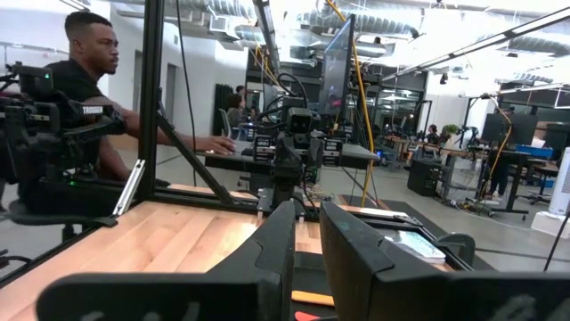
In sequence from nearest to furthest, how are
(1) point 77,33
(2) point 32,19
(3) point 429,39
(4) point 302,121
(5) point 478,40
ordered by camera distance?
(4) point 302,121 < (1) point 77,33 < (2) point 32,19 < (5) point 478,40 < (3) point 429,39

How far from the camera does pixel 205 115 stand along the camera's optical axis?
5.348m

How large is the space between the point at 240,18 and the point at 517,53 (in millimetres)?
4609

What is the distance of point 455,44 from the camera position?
4.634 metres

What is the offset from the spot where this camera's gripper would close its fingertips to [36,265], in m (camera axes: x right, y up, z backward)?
(-0.390, -0.139, -0.329)

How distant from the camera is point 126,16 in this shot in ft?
15.265

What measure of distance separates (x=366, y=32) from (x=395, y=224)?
4473 mm

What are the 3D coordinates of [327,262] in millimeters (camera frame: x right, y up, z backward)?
(14, -32, -92)

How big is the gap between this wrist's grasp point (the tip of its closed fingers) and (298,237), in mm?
562

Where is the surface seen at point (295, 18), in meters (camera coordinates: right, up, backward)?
(0.183, 2.159, -4.291)

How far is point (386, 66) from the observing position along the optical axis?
5278 mm

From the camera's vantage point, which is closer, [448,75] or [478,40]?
[478,40]

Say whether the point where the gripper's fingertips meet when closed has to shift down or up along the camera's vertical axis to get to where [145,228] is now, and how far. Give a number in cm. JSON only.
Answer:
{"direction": "down", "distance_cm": 12.1}

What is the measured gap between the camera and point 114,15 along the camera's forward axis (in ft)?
14.628

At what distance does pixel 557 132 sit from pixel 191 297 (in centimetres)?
628.7

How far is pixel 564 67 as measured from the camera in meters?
4.681

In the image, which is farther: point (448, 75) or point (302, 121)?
point (448, 75)

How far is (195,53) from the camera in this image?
5.247 metres

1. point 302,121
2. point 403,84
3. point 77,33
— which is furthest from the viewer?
point 403,84

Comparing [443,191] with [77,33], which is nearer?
[77,33]

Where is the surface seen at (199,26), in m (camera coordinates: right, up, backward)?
(-1.439, 2.358, -4.957)

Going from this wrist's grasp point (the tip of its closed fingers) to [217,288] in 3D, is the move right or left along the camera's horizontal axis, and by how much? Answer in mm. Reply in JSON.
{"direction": "left", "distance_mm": 18}

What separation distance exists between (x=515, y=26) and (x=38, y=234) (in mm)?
4911

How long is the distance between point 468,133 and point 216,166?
199.29 inches

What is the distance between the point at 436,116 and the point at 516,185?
1718 mm

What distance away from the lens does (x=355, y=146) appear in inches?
56.24

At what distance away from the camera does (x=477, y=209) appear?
160.26 inches
